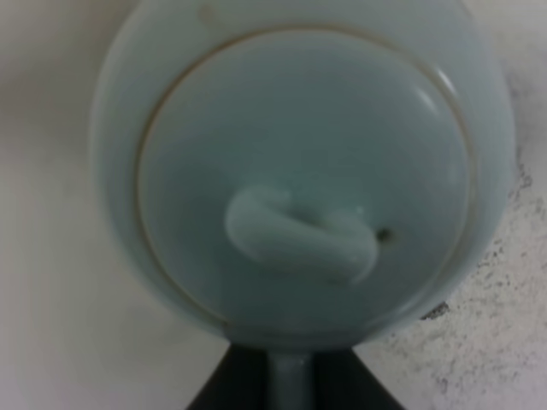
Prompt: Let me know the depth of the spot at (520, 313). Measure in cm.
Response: Approximately 15.6 cm.

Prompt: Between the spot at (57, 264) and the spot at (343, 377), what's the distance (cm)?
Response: The distance is about 11.0 cm.

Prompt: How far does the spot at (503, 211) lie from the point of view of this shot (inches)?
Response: Somewhere near 5.8 in.

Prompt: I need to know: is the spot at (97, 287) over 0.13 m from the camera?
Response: yes

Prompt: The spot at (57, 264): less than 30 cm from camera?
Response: yes

